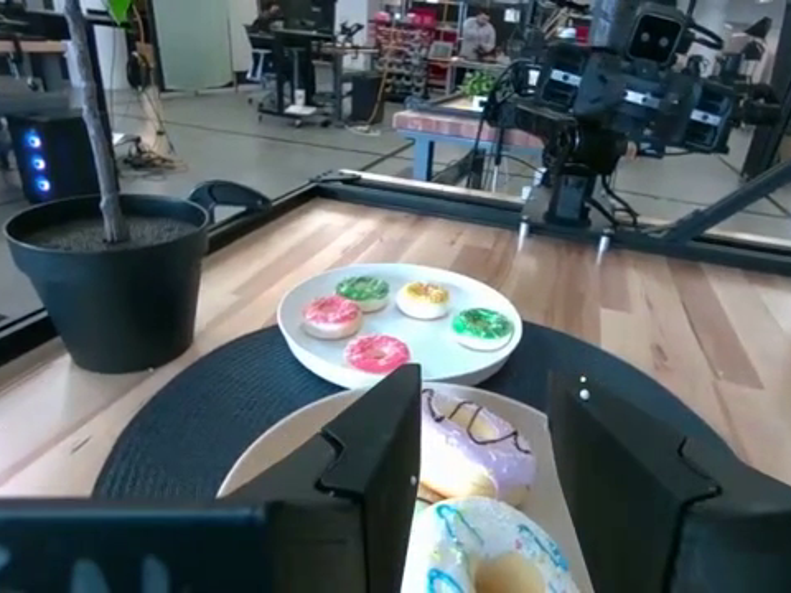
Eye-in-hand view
How far does the arm still need to advance before the fingertips are even with the tiny green donut at pixel column 482, row 323? Roughly is fine. 31 centimeters.
The cream-iced donut at pixel column 482, row 549: how far in front of the fingers, along the direction the hand points? Roughly is fine. The cream-iced donut at pixel column 482, row 549 is 6 centimeters ahead.
wrist camera: gripper needs up or down to point at the cream-iced donut at pixel column 482, row 549? The answer is down.
